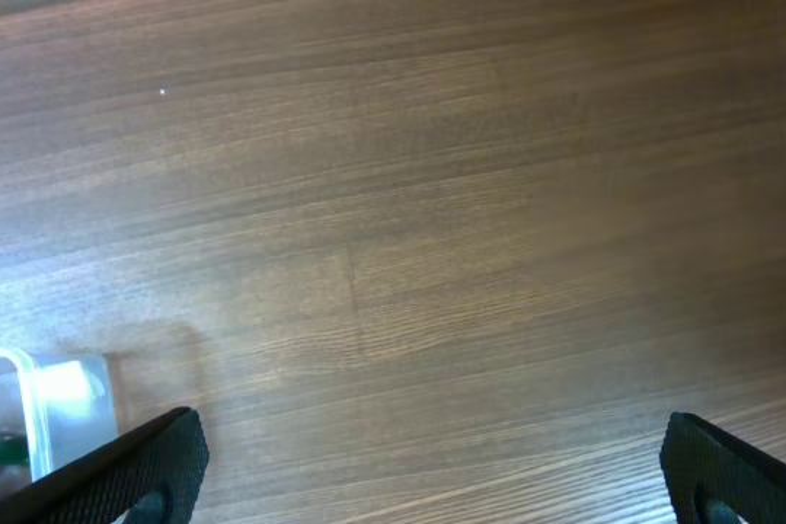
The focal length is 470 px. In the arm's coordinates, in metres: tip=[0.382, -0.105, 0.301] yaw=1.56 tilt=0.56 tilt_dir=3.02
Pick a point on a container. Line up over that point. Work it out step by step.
Container: at (40, 430)
Going straight down, the gripper lands at: (411, 349)
Offset right in the image: about -0.235 m
Offset up in the image: about -0.047 m
Image right, in the arm's axes = (cos(yaw), sin(yaw)) = (cos(1.56), sin(1.56)) = (0.011, 1.000)
Image up, in the arm's axes = (-sin(yaw), cos(yaw)) = (-1.000, 0.011)
Move = offset right * image right + offset up * image up = -0.235 * (0.011, 1.000) + (-0.047) * (-1.000, 0.011) = (0.044, -0.236) m
Goal = tip + move = (0.382, -0.105) + (0.044, -0.236) = (0.426, -0.341) m
Distance to move = sqrt(0.044^2 + (-0.236)^2) = 0.240 m
Lined up before the move (within 0.02 m)? 0.240 >= 0.02, so no
